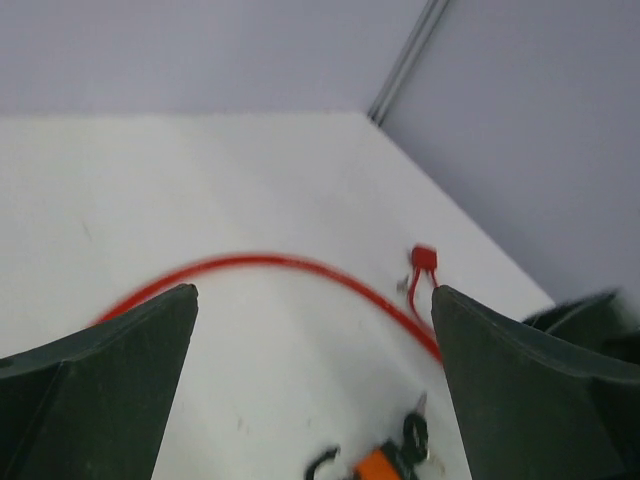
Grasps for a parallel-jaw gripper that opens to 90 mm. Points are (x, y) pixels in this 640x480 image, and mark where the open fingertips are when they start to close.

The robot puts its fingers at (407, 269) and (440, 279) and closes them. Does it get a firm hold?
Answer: No

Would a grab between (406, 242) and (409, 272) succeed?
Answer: No

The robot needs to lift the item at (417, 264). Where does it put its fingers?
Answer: [[397, 252], [444, 269]]

